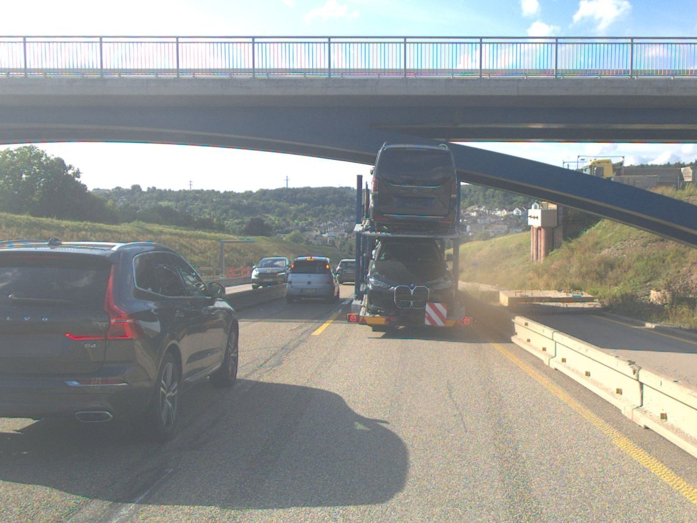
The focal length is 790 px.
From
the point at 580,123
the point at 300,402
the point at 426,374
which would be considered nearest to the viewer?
the point at 300,402

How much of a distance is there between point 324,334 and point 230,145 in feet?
62.8

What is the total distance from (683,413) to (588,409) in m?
1.51

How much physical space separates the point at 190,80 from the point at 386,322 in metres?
13.8

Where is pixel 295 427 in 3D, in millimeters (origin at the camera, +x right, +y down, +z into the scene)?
(-482, 1447, 7307)

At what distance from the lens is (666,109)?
27.8 metres

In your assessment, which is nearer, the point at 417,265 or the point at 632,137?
the point at 417,265

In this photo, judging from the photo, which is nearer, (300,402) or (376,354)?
(300,402)

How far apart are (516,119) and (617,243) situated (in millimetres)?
20026

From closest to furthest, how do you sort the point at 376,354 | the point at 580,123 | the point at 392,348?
the point at 376,354, the point at 392,348, the point at 580,123

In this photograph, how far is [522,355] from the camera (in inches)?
506

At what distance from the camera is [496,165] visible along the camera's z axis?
28.3m

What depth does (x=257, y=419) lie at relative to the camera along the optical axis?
25.3ft

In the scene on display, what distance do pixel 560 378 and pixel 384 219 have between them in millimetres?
6563

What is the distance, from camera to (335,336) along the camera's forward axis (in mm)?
15842

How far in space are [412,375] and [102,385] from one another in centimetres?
574

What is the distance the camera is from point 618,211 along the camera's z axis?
3311 centimetres

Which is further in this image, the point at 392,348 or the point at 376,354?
the point at 392,348

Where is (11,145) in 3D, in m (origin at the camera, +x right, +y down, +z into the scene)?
(-15.06, -4.94, 36.50)

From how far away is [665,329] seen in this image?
17.3m

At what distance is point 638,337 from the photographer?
15728 millimetres

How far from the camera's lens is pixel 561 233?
2312 inches

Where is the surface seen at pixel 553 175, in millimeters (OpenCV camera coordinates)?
(7415, -2974, 28231)
